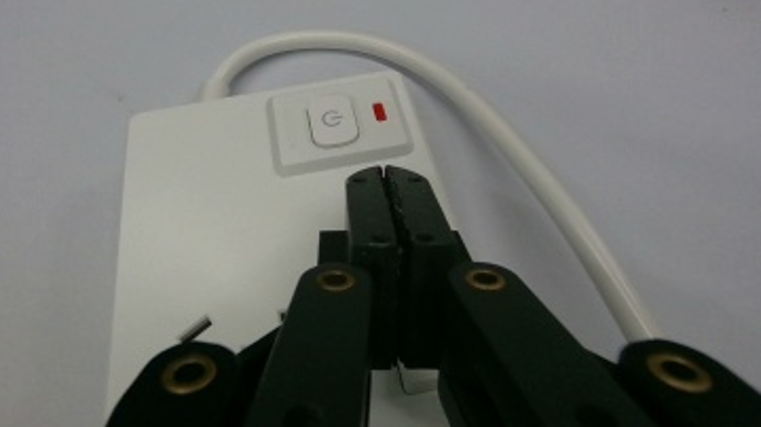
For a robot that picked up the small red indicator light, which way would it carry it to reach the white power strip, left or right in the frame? left
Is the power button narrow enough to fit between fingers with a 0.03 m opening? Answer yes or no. Yes
